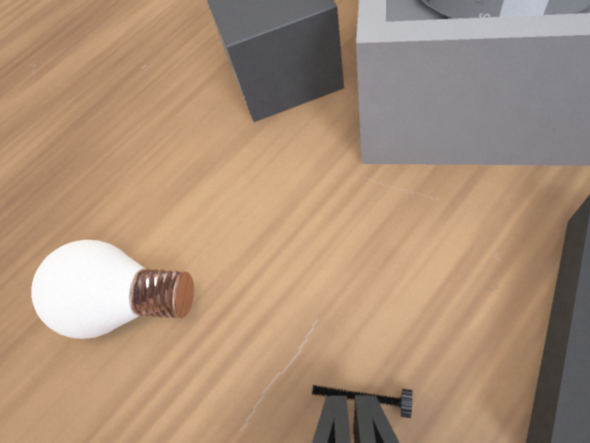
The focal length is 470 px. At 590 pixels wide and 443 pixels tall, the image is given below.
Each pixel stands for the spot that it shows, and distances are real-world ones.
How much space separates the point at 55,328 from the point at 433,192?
12.3cm

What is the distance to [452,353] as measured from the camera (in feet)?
0.431

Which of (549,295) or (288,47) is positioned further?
(288,47)

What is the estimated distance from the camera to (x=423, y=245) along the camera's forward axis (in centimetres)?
14.8

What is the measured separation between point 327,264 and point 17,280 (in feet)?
0.357

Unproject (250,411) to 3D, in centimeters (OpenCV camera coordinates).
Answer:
(-1.3, 5.4, 13.3)

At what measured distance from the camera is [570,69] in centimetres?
11.7

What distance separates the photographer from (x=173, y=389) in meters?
0.139

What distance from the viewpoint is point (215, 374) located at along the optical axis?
0.139m

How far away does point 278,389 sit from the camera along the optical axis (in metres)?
0.134

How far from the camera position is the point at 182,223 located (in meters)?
0.165

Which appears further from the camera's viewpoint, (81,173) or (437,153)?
(81,173)

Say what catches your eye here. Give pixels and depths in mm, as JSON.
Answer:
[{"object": "bulb", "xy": [104, 290], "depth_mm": 130}, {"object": "bolt", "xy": [383, 399], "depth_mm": 124}]

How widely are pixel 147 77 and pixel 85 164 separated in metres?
0.047

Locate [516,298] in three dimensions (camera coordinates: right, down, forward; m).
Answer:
(0.065, 0.023, 0.136)

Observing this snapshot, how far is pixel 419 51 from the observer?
0.386ft

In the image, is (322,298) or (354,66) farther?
(354,66)

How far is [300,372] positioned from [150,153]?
0.335 feet
